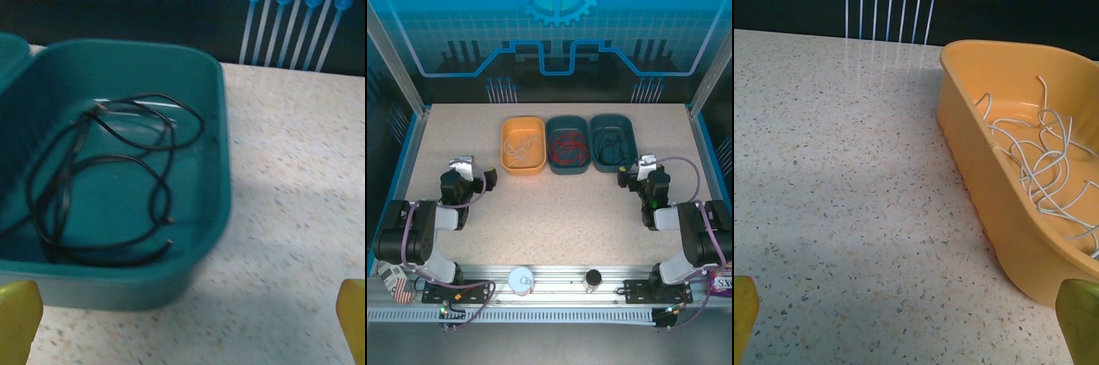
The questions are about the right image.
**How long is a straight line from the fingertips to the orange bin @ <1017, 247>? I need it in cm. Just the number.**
9.4

